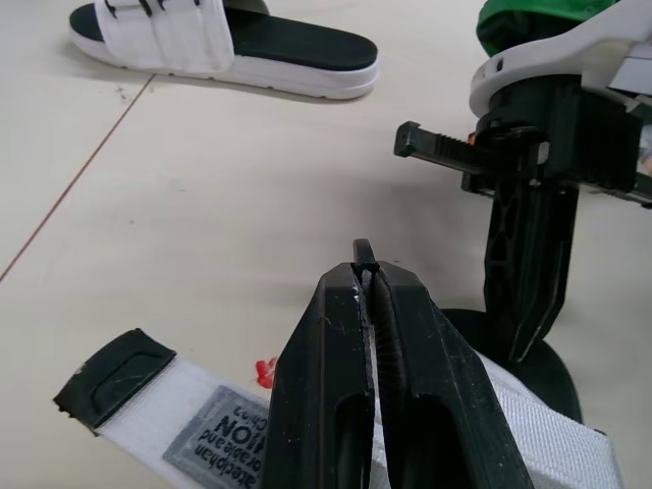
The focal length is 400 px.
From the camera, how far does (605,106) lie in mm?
142

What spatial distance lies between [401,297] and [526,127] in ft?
0.381

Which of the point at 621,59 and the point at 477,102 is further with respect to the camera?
the point at 477,102

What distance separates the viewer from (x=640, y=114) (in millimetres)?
147

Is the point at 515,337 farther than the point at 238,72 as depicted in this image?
No

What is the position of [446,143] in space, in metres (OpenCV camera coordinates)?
(0.050, -0.042, 0.164)

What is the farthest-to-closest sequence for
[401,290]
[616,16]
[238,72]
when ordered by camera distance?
[238,72]
[616,16]
[401,290]

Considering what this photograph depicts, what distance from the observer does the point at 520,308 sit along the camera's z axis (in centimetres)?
15.6

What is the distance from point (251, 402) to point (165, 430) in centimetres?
1.9

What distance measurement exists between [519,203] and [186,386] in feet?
0.451

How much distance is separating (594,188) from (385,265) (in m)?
0.109

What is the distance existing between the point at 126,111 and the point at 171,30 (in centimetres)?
6.9

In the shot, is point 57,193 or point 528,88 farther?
point 57,193

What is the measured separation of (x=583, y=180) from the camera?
0.467 feet

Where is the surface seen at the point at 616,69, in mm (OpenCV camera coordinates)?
(95, -57, 129)

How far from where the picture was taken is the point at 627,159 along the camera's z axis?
0.146m

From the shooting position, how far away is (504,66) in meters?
0.156

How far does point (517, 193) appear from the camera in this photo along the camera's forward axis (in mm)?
161

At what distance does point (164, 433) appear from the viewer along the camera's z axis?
8.6 centimetres

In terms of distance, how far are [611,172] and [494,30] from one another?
0.076 metres

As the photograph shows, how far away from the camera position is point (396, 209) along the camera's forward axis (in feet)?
0.786

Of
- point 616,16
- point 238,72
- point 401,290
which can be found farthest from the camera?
point 238,72

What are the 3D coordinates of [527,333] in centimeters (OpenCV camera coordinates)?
(8.0, 3.5, 15.7)
